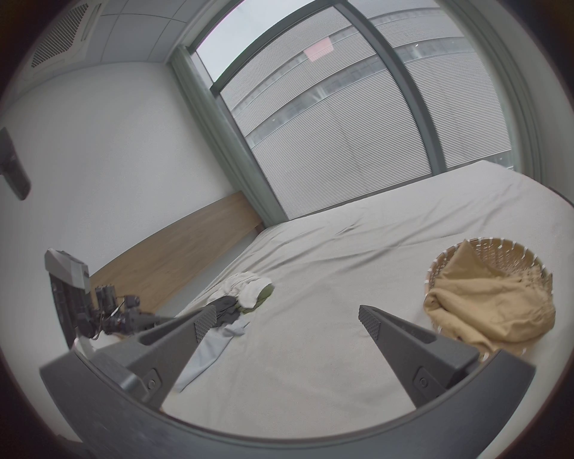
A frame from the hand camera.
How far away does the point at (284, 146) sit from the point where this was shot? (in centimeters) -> 127.0
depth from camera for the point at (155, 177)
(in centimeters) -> 93.1
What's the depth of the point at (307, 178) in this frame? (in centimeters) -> 132.0
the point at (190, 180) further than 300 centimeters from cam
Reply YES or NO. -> NO
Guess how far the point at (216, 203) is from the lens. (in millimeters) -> 1264
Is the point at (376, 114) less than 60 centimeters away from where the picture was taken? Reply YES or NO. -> NO
